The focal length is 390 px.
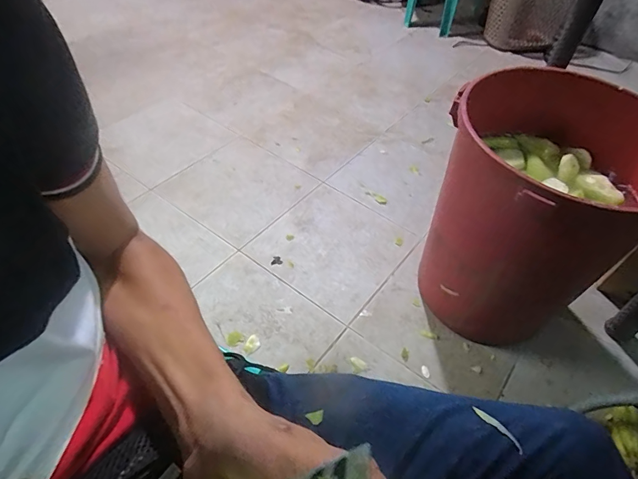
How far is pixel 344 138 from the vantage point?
1.517 m

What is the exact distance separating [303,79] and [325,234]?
985 millimetres

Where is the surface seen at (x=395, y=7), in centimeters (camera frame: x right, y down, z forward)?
(46.2, -136.5, 236.9)

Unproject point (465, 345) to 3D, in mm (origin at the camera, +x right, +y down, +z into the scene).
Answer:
(377, 274, 971)

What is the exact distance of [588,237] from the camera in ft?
1.868

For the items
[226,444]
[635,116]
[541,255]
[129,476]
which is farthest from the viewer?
[635,116]

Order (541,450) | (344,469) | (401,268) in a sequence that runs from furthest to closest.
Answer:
(401,268) > (541,450) > (344,469)

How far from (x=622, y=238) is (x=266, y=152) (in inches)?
45.74

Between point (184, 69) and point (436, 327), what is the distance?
1650 millimetres

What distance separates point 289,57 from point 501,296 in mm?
1668

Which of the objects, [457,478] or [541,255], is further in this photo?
[541,255]

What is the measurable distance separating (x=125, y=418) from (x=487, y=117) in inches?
37.73

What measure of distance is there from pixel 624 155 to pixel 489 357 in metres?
0.551

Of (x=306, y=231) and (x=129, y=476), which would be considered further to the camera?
(x=306, y=231)

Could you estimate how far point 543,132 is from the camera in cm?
90.9

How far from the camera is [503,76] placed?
87.3cm

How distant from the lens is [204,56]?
189.9 cm

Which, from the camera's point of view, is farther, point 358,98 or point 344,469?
point 358,98

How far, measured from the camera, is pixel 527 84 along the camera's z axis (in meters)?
0.877

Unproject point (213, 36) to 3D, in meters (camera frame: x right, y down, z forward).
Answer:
(-0.507, -0.988, 2.030)

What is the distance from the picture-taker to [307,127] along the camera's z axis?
1.570m

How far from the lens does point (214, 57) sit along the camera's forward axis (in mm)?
1904

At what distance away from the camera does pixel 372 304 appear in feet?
3.417
